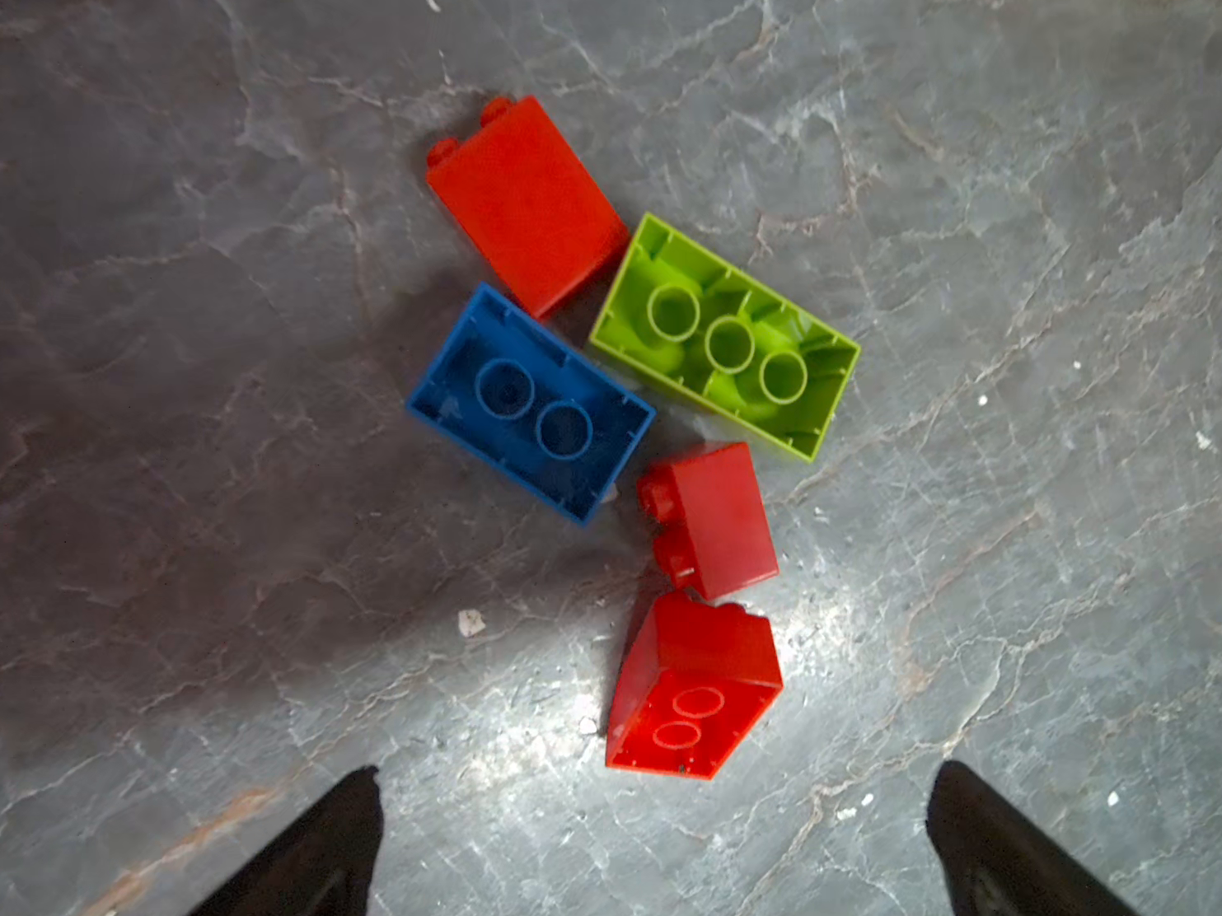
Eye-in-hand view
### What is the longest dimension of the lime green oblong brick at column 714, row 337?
About 6.4 cm, I think.

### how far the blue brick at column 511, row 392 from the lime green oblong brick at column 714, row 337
Roughly 5.3 cm in a straight line.

